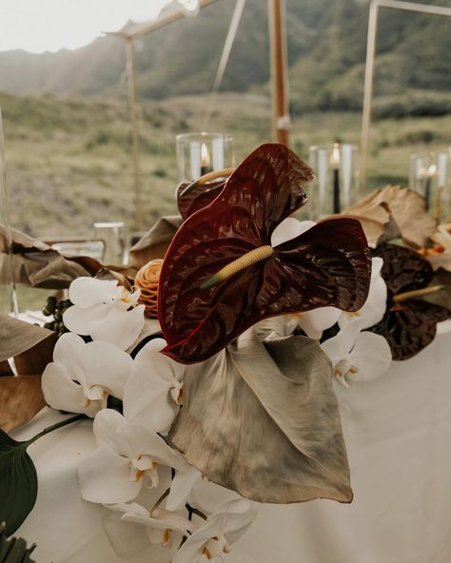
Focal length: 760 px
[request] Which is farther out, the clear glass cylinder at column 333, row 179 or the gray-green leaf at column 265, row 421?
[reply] the clear glass cylinder
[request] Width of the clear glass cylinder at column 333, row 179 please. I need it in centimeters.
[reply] 8.2 cm
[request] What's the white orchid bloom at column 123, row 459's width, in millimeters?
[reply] 79 mm
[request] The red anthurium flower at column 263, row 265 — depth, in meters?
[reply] 0.605 m
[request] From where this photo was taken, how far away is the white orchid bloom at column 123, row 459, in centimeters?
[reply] 63.1 cm
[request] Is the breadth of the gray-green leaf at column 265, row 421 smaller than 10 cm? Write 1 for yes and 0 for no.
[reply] 0
